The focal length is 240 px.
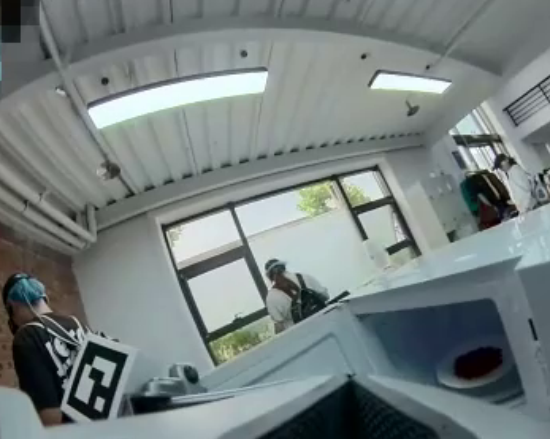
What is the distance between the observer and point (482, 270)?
0.417ft

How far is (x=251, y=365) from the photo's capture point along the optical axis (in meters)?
0.274

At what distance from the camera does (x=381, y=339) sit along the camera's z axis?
1.062 feet

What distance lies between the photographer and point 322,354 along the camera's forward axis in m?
0.303

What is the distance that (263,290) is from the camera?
2675 millimetres

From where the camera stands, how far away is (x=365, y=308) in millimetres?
302

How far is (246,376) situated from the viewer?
266mm
